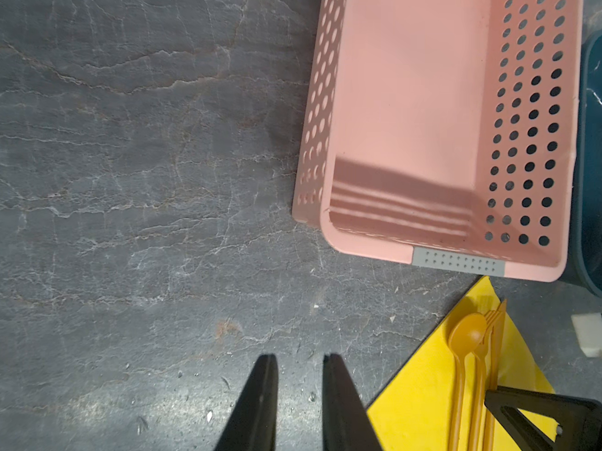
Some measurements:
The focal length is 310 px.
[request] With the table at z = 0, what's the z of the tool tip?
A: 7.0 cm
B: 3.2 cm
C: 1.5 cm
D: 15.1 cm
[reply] D: 15.1 cm
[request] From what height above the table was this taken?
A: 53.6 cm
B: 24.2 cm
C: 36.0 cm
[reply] B: 24.2 cm
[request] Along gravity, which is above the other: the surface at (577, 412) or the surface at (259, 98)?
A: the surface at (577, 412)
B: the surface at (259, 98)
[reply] A: the surface at (577, 412)
